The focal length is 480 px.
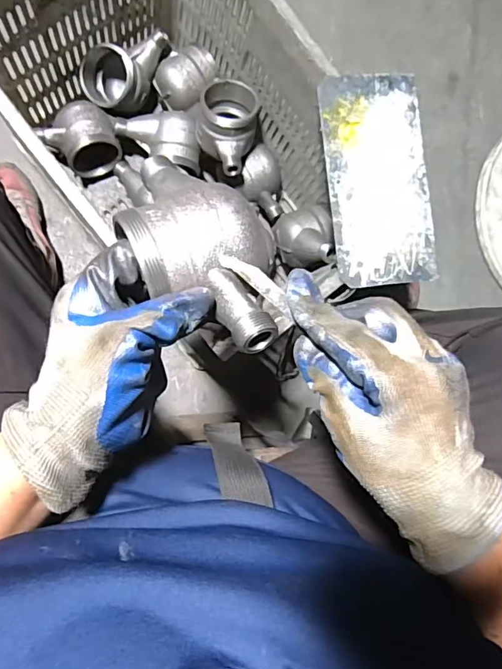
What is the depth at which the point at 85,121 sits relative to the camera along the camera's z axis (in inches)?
26.56

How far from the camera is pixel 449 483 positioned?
24.0cm

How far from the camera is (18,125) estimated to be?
492mm

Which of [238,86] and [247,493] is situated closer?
[247,493]

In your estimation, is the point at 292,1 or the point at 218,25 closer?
the point at 218,25

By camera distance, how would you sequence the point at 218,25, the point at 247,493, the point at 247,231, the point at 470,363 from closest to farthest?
the point at 247,231
the point at 247,493
the point at 470,363
the point at 218,25

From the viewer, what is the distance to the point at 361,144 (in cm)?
55.8

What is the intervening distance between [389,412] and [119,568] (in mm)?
143

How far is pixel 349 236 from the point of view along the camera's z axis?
549 mm

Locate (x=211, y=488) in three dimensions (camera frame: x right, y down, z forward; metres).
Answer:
(-0.027, 0.104, 0.319)

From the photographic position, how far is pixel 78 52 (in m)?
0.663

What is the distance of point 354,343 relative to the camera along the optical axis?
0.248 metres

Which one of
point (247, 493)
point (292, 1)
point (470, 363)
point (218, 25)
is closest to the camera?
point (247, 493)

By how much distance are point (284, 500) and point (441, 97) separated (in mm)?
807

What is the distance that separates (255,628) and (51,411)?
14.0cm

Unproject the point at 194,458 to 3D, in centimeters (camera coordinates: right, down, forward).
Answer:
(-4.2, 9.0, 34.4)

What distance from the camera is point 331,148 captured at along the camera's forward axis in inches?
21.62

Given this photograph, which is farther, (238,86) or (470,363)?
(238,86)

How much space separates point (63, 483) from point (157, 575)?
0.274 ft

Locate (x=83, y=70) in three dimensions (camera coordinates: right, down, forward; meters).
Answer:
(-0.237, -0.371, 0.681)

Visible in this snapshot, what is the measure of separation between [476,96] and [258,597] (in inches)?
37.12

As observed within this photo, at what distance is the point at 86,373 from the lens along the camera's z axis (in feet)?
0.781
